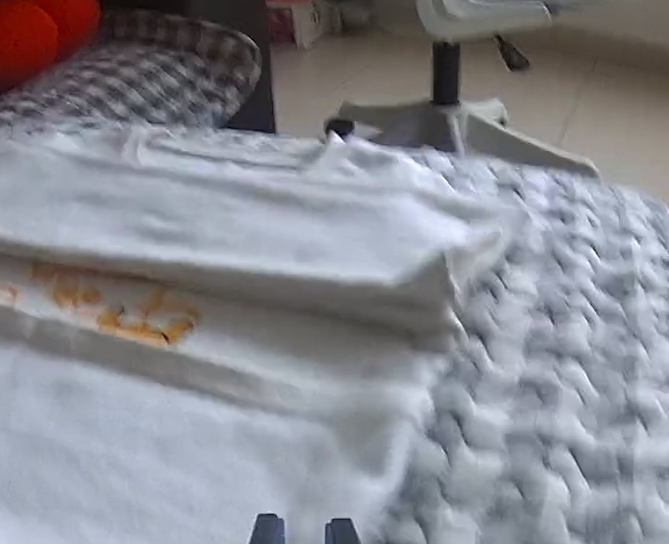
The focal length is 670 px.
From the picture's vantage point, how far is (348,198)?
35.8 centimetres

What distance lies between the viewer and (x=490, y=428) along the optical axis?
0.804 ft

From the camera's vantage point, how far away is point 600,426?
24.5 centimetres

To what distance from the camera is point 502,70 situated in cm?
185.6

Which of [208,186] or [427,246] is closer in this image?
[427,246]

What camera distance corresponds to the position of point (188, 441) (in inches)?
9.23

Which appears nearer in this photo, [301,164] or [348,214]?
[348,214]

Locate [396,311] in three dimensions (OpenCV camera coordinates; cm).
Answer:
(2.5, 1.6, 27.4)

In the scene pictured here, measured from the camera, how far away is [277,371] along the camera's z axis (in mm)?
263

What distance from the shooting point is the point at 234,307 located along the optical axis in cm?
30.2

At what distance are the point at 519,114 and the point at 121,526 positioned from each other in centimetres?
154.0

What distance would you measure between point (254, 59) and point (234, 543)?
25.80 inches

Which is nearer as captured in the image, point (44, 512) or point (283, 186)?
point (44, 512)

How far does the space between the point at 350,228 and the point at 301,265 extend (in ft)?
0.14

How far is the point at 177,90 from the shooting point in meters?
0.74

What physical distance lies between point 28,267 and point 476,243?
23.4 cm

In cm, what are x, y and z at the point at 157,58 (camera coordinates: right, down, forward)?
(-20.5, -25.9, 75.8)

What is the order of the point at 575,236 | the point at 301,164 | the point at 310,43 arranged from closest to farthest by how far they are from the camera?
the point at 575,236 → the point at 301,164 → the point at 310,43

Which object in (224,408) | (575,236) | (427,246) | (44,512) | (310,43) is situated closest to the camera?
(44,512)

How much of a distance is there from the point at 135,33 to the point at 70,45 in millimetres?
105

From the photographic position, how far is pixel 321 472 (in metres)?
0.22

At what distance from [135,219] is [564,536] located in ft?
0.90

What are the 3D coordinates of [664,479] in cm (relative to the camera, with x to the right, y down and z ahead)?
(12.6, 7.4, 22.4)
